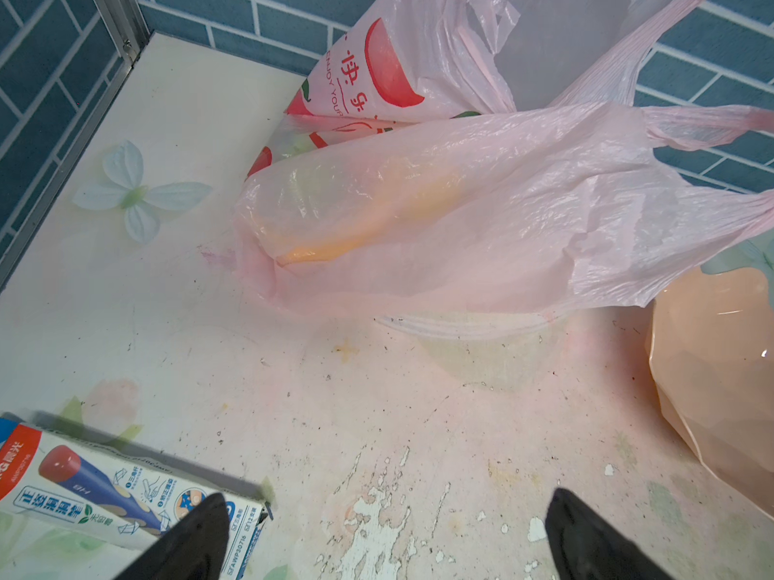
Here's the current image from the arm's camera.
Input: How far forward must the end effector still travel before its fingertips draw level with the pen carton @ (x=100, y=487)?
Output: 0.091 meters.
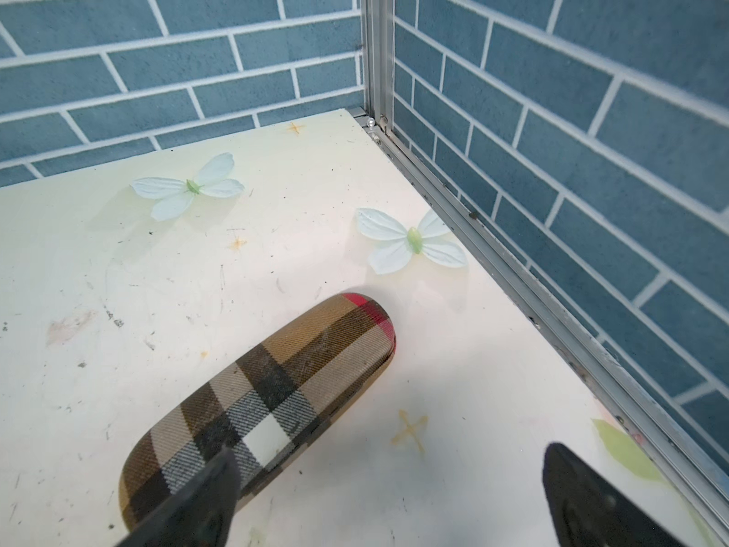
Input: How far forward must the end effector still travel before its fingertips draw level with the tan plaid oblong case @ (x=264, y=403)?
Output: 0.055 meters.
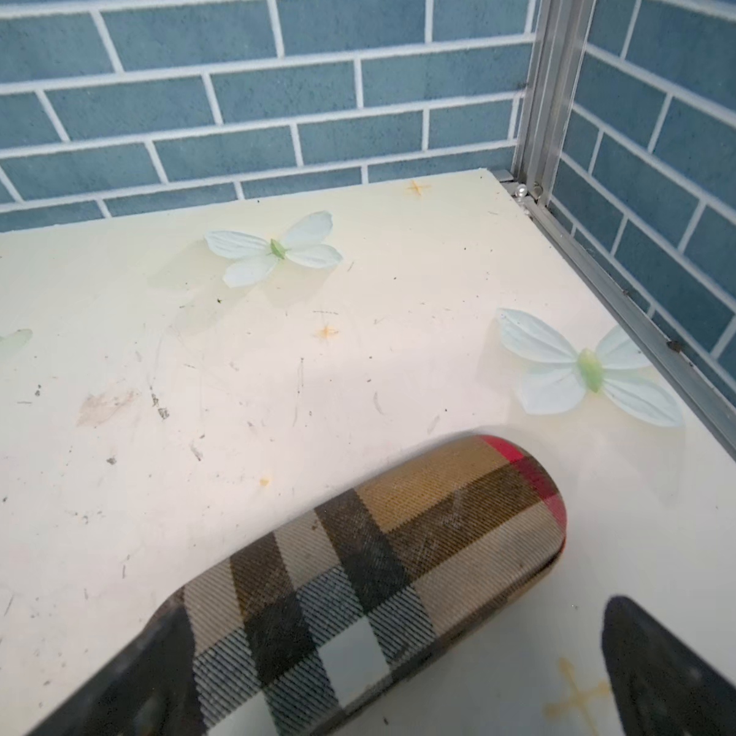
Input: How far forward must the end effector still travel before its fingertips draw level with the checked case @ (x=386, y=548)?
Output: 0.041 meters.
